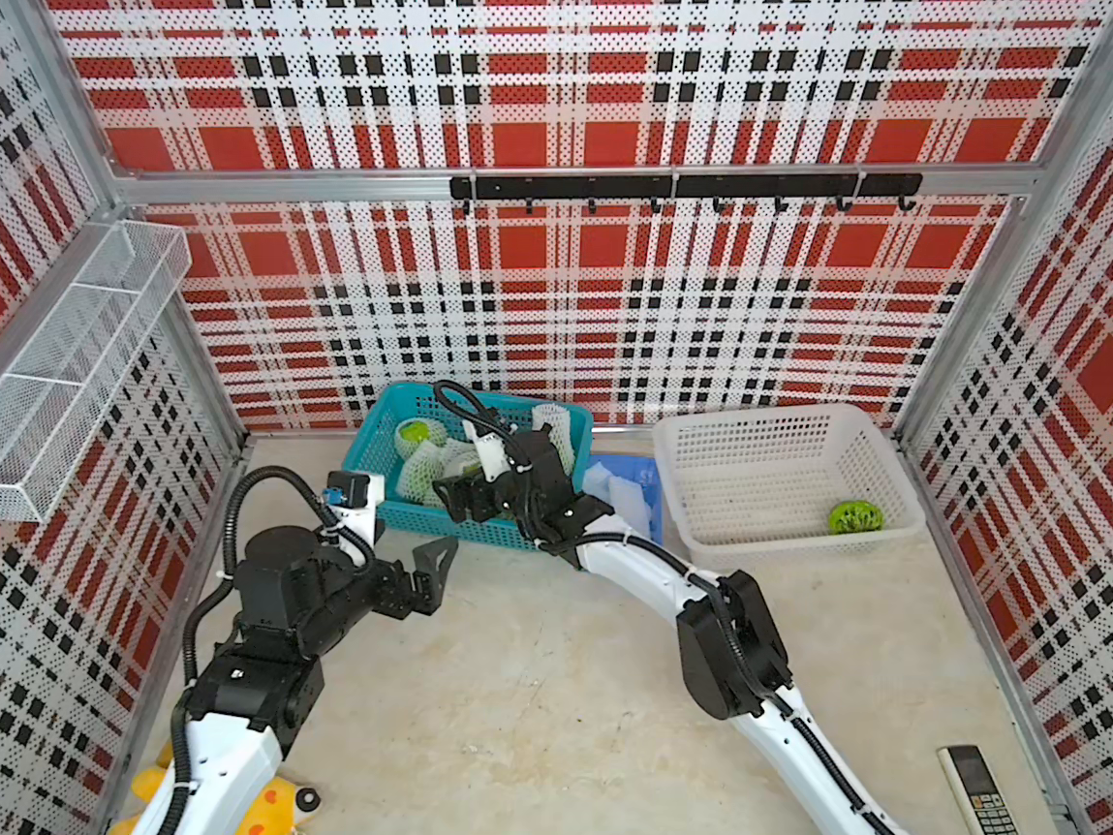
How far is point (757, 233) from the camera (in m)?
1.000
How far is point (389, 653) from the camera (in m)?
0.972
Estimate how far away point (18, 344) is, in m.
0.731
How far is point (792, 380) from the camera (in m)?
1.210
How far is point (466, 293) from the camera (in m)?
1.076
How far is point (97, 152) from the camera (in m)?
0.866
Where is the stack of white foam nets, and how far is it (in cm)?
(624, 496), 109.9 cm
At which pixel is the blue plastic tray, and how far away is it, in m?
(636, 468), 1.135 m
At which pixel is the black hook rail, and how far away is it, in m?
(474, 187), 0.895 m
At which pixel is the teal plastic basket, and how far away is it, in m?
(378, 411), 1.138 m
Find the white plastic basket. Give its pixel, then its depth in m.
(765, 482), 1.150 m
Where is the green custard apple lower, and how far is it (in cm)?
(847, 516), 103.1 cm
